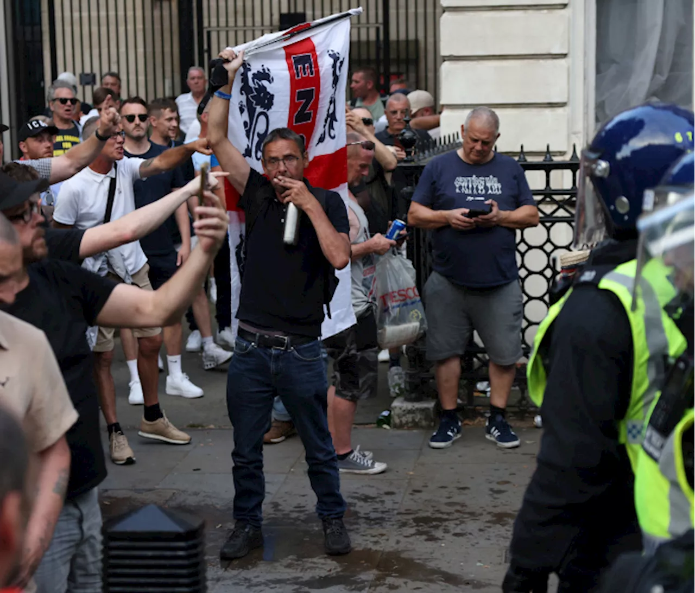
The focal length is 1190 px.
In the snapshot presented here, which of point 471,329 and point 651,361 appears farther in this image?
point 471,329

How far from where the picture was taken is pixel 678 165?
247cm

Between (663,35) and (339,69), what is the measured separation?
4576 millimetres

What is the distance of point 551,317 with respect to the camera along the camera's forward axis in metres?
2.82

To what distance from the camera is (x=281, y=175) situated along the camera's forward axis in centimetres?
545

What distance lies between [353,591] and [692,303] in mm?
3218

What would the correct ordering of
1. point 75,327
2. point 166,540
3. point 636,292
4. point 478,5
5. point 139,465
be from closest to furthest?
1. point 636,292
2. point 166,540
3. point 75,327
4. point 139,465
5. point 478,5

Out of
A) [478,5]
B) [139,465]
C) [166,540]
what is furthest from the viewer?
[478,5]

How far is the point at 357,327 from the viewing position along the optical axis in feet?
22.2

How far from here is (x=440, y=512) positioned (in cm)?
617

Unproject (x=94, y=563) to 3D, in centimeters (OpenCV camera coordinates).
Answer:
(-77, 81, 361)

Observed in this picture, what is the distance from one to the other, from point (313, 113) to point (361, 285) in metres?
1.10

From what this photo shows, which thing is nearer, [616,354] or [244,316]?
[616,354]

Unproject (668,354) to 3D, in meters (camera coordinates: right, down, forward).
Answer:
(0.67, 0.12, 2.49)

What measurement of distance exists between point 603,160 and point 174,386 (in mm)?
6483

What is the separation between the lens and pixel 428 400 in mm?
7863

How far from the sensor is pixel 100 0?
59.2 feet

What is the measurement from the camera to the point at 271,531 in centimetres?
594

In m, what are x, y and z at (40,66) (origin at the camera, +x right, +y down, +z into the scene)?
(-4.25, -3.19, 16.52)

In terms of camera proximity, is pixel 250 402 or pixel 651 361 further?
pixel 250 402

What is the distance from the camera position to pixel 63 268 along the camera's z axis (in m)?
3.64

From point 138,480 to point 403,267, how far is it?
6.65ft

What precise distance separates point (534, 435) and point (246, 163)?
2.83m
